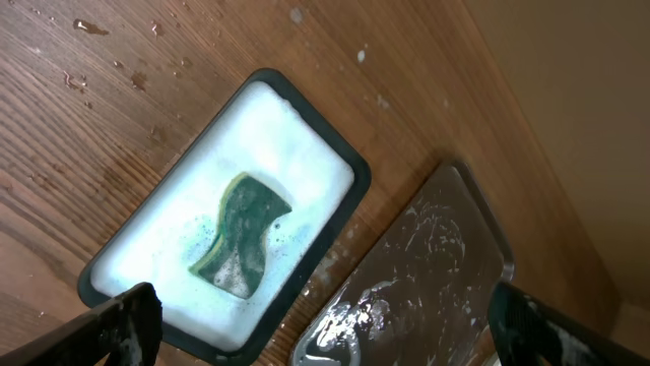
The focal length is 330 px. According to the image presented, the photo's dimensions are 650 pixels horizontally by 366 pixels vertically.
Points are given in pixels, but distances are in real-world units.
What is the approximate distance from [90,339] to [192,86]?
1.001 ft

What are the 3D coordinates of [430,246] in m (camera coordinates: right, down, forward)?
(0.161, 0.097, 0.511)

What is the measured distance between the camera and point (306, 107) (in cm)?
38.6

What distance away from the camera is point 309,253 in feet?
1.312

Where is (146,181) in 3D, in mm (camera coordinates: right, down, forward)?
(-172, -2, 315)

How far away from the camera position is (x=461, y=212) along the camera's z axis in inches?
21.36

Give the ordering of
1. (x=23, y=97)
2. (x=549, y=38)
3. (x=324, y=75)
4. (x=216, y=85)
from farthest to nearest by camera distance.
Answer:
1. (x=549, y=38)
2. (x=324, y=75)
3. (x=216, y=85)
4. (x=23, y=97)

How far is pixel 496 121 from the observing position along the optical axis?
0.579 metres

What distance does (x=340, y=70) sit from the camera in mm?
417

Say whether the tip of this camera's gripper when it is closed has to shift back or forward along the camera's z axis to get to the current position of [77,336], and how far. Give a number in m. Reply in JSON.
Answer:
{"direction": "back", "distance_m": 0.030}

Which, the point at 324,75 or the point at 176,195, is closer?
the point at 176,195

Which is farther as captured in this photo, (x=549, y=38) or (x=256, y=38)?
(x=549, y=38)

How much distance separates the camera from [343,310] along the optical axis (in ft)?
1.431

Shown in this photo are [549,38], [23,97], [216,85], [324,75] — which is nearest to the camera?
[23,97]

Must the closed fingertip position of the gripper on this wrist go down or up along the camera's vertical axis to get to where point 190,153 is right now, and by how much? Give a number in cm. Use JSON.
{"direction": "up", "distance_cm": 6.5}

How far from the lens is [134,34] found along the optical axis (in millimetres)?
304

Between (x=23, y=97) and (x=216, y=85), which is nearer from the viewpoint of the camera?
(x=23, y=97)

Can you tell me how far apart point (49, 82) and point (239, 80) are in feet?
0.534

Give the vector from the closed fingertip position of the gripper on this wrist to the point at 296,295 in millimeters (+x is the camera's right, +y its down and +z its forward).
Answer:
(-35, 100, 300)

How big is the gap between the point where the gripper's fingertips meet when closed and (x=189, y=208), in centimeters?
27.2

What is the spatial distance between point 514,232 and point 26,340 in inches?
27.79

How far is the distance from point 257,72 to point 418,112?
0.249m

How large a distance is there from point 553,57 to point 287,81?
0.424 m

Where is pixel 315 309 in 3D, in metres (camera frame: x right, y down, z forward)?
(-0.014, 0.160, 0.420)

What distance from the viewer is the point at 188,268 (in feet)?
1.089

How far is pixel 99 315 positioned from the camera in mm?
72
